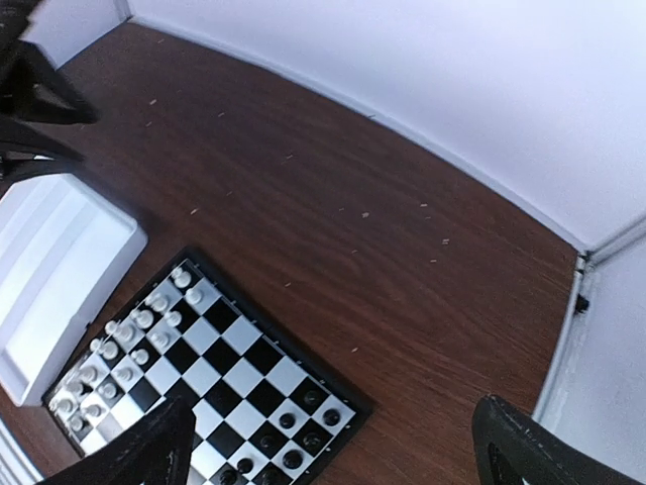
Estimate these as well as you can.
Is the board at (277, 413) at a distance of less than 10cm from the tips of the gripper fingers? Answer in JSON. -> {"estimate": false}
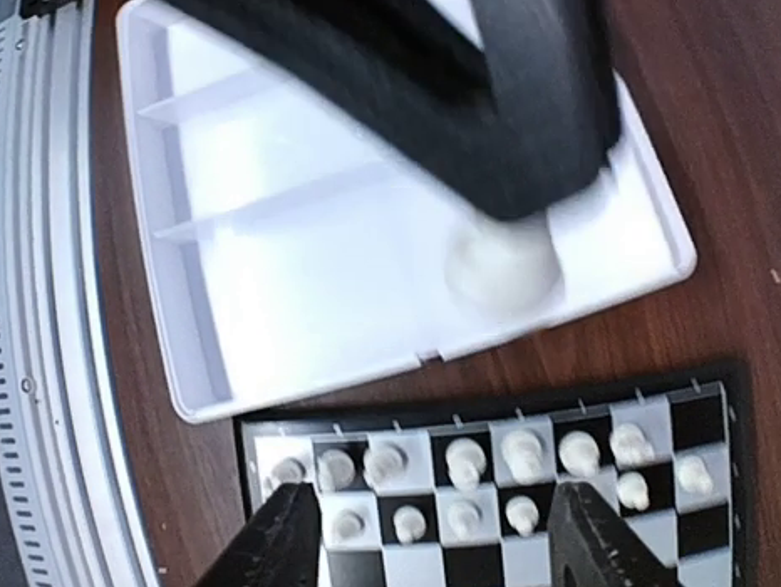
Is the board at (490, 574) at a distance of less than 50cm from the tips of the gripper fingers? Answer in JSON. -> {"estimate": true}
